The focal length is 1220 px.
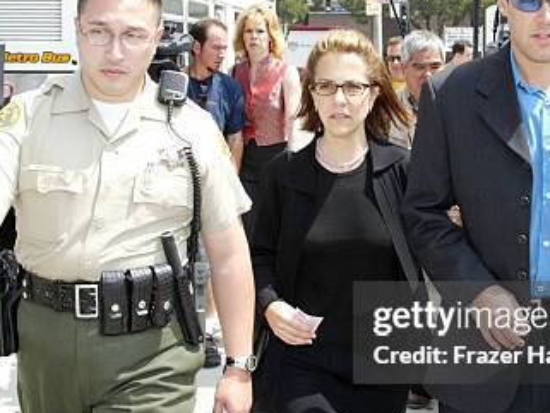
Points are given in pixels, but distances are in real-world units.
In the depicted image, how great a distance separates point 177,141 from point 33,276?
517 mm

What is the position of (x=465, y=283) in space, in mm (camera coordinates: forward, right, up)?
(3245, 506, -205)

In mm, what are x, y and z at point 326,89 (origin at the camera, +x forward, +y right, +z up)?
(3840, 162, 367)

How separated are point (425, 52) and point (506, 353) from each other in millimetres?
3495

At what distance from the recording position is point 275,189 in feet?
12.6

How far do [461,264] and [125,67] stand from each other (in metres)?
1.02

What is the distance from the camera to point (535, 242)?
3.22 m

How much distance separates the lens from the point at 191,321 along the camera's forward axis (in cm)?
319

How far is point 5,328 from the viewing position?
3204 millimetres

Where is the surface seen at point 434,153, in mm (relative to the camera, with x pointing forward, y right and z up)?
(3358, 438, 146)

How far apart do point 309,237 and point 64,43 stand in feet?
23.6

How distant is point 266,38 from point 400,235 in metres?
3.70

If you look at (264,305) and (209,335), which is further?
(209,335)

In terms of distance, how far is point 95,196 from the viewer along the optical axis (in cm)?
309

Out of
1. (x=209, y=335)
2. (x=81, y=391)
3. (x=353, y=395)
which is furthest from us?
(x=209, y=335)

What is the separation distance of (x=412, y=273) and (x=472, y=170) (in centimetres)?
51

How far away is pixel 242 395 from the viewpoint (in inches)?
132

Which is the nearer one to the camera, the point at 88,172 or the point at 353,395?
the point at 88,172

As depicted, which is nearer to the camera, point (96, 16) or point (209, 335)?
point (96, 16)

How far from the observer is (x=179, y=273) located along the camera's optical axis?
3.16m

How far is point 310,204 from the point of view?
377 cm

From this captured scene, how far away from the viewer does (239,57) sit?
297 inches

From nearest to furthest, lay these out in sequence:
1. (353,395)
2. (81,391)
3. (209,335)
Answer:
1. (81,391)
2. (353,395)
3. (209,335)
